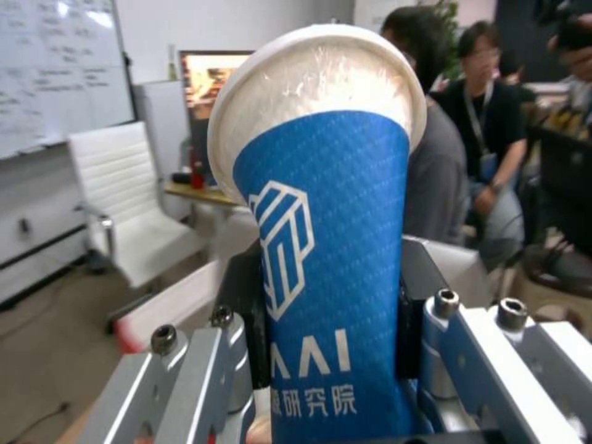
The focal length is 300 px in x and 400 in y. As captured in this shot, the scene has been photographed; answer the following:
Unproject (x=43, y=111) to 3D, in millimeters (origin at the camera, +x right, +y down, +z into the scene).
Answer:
(-1607, -538, 1885)

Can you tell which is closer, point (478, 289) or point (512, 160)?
point (478, 289)

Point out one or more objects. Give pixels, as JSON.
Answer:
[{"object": "cup", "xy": [327, 246]}]

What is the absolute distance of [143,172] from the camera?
1844 millimetres

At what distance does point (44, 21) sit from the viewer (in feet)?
5.96

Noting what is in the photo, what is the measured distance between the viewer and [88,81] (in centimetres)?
206.9

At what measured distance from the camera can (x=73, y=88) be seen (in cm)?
200.2

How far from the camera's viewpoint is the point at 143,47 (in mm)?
2425

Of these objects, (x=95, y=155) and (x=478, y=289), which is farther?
(x=95, y=155)

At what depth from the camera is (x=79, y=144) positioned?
1533mm

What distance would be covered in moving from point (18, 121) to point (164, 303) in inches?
86.81

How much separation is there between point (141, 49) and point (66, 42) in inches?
22.38

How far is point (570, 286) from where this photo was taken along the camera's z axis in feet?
3.87

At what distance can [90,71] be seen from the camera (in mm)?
2070

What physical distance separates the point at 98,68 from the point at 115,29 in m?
0.25

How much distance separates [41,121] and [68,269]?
2.988 ft

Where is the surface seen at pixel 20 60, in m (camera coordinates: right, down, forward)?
(-1.628, -0.726, 1.751)
